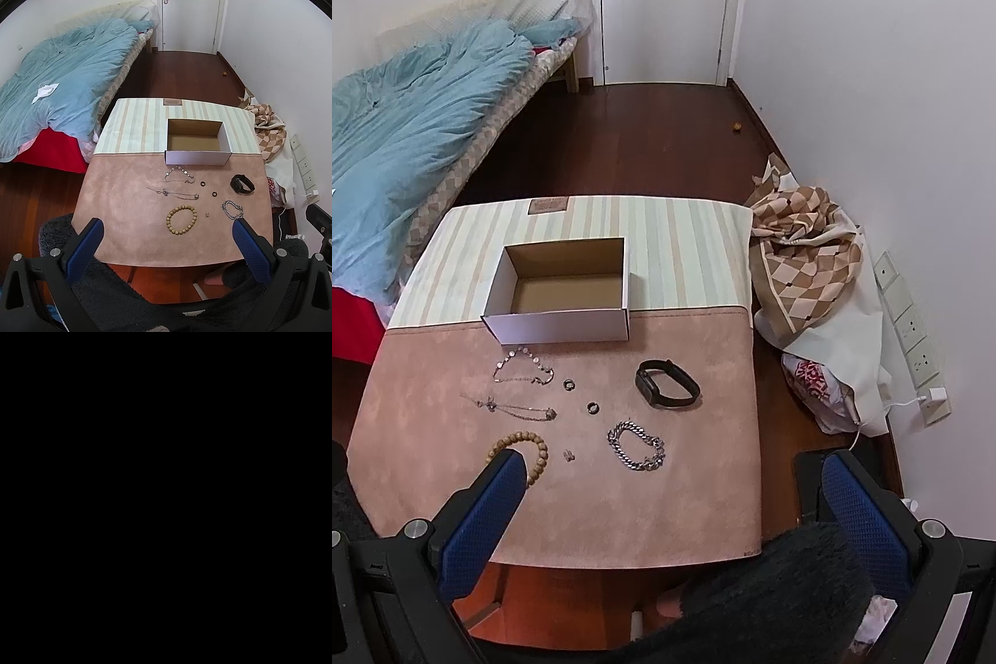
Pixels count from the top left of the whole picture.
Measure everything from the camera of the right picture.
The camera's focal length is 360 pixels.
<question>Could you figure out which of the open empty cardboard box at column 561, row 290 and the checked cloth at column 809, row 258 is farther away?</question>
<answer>checked cloth</answer>
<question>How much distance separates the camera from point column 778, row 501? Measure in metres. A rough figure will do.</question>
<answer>0.75</answer>
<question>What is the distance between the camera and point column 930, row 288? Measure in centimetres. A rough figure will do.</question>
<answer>62</answer>
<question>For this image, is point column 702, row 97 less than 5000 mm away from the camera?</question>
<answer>yes</answer>
